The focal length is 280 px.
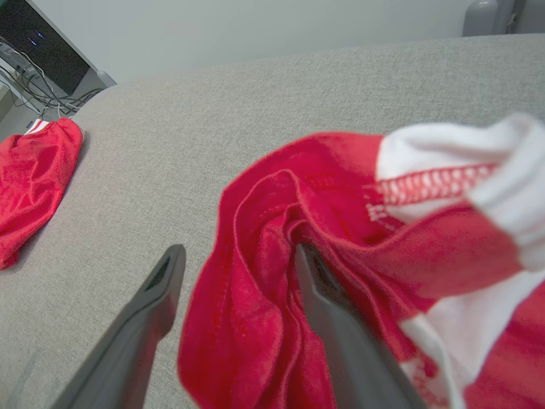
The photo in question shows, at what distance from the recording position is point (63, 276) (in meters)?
0.244

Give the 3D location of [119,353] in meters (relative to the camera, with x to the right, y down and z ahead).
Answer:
(-0.035, 0.034, 0.057)

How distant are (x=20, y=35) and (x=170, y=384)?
1568 mm

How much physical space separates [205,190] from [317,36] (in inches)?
18.10

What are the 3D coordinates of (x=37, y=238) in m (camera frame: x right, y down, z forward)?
(-0.282, 0.039, 0.297)

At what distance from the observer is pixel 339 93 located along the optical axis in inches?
9.49

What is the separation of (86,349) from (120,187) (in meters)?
0.158

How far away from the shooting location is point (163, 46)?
681 mm

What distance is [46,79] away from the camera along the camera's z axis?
115.6 centimetres

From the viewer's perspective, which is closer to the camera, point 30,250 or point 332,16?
point 30,250

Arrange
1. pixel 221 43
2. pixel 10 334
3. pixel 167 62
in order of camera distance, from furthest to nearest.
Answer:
1. pixel 167 62
2. pixel 221 43
3. pixel 10 334

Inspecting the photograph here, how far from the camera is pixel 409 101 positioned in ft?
0.698

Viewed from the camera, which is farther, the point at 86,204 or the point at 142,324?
the point at 86,204

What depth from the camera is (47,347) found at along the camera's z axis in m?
0.212

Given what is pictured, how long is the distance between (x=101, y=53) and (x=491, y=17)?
2.866ft

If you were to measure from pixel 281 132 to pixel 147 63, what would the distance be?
700 millimetres

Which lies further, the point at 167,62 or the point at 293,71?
the point at 167,62

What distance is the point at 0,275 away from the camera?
0.296 meters

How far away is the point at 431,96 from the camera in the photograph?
0.210 meters

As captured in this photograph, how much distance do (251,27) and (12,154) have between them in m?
0.484

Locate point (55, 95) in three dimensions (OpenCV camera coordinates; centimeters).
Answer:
(-101.9, -51.9, 121.9)

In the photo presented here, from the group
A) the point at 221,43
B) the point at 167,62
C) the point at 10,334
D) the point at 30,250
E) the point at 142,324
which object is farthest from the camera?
the point at 167,62

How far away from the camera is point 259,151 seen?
0.232m
